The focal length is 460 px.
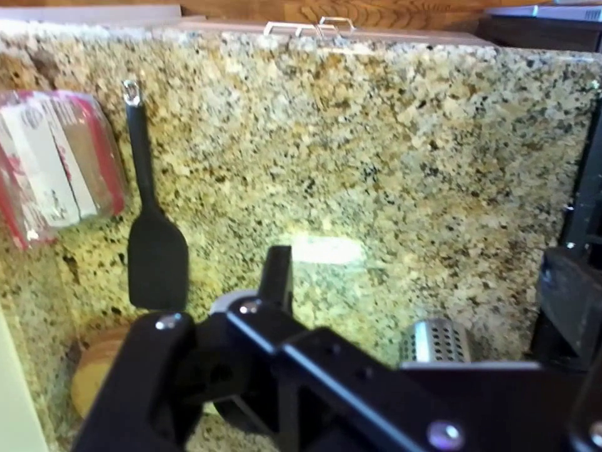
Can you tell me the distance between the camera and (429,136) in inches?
22.49

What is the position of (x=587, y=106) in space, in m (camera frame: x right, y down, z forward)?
(0.338, -0.141, 0.522)

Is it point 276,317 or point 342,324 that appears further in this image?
point 342,324

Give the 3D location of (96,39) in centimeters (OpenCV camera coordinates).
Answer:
(-25.5, -23.3, 59.7)

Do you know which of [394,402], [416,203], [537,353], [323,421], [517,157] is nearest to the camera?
[394,402]

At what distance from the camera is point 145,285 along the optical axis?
73.8 cm

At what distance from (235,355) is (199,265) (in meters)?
0.618

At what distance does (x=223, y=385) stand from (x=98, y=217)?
1.969 feet

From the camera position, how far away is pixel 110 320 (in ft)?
2.611

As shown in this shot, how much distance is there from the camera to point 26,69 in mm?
631

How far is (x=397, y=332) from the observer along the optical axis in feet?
2.313

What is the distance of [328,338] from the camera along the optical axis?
96 millimetres

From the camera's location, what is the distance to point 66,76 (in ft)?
2.050

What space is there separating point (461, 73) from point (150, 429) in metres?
0.546

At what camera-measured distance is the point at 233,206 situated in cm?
66.3

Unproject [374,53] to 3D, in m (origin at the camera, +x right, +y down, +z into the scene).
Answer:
(0.088, -0.206, 0.543)

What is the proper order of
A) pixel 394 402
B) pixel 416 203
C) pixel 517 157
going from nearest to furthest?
pixel 394 402 < pixel 517 157 < pixel 416 203

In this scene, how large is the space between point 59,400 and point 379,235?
601 mm

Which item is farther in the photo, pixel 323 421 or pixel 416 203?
pixel 416 203

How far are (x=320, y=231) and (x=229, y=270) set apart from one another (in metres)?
0.160

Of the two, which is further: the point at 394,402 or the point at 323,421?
the point at 323,421

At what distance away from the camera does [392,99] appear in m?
0.561

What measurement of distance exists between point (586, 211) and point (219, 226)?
0.492m
